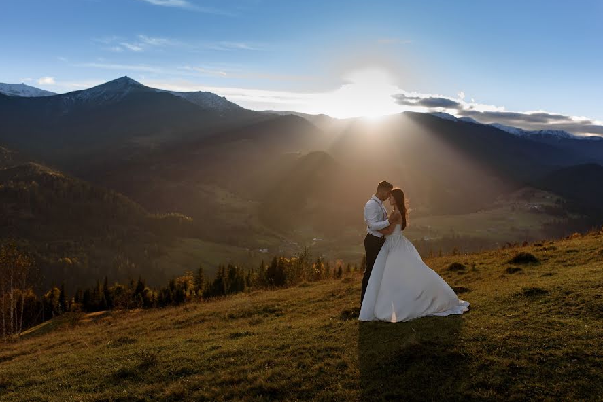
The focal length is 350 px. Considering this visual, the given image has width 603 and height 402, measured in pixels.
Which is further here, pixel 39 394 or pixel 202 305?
pixel 202 305

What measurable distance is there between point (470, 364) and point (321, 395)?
384 centimetres

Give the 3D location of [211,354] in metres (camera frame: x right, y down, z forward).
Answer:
(-3.18, 5.43, 12.47)

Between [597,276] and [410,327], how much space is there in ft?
30.4

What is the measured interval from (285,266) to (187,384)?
190 ft

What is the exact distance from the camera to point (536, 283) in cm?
1556

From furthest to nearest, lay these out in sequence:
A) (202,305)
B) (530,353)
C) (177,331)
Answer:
(202,305)
(177,331)
(530,353)

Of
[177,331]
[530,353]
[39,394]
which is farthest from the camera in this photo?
[177,331]

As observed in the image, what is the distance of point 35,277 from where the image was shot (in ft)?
193

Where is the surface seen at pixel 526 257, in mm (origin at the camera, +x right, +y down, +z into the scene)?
(13198, 3309, 20701)

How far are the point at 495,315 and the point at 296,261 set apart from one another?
5309 cm

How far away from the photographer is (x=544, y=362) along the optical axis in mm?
8644

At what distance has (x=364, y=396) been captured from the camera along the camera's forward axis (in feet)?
27.5

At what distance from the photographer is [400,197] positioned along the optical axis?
12.6 meters

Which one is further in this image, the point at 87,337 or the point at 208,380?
the point at 87,337

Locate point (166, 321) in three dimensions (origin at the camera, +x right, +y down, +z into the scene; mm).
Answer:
(-8276, 7444, 21806)

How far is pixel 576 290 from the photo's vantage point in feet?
43.2

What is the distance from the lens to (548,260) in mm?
20290

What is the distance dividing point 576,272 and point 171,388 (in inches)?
696

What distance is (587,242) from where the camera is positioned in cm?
2252

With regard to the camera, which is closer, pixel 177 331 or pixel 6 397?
pixel 6 397

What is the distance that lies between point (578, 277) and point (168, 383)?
16.6m

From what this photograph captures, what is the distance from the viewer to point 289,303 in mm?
21149
